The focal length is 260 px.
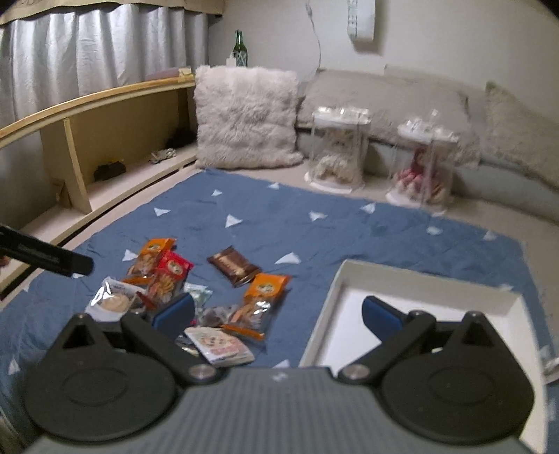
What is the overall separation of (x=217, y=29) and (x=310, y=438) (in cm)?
167.8

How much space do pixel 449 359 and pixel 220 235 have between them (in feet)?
1.678

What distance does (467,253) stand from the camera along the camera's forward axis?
0.459 m

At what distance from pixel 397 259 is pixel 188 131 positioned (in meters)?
1.053

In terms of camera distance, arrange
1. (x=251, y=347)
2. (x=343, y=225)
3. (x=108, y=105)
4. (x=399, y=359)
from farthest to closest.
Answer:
(x=108, y=105) → (x=343, y=225) → (x=251, y=347) → (x=399, y=359)

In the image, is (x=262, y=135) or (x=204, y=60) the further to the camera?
(x=204, y=60)

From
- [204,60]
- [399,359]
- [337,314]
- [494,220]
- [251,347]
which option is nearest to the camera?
[399,359]

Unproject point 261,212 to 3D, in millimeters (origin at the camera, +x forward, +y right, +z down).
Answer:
(614, -47, -61)

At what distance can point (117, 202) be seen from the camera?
0.628 meters

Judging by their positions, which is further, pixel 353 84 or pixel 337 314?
pixel 353 84

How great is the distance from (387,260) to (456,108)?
841 mm

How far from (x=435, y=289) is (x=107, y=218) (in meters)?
0.749

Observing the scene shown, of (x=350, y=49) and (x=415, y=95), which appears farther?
(x=350, y=49)

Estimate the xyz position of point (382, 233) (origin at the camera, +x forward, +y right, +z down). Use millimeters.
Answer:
(531, 221, -10)

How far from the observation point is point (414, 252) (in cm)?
47.1

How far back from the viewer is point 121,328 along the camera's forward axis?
0.075m

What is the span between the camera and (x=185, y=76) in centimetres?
72.2

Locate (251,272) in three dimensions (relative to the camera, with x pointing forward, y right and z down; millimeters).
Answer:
(441, -51, 61)

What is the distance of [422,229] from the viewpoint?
0.532m

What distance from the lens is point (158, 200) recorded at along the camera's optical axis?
629 mm

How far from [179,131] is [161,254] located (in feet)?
2.805

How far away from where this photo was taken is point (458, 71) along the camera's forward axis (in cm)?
80.4

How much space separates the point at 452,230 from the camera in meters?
0.527
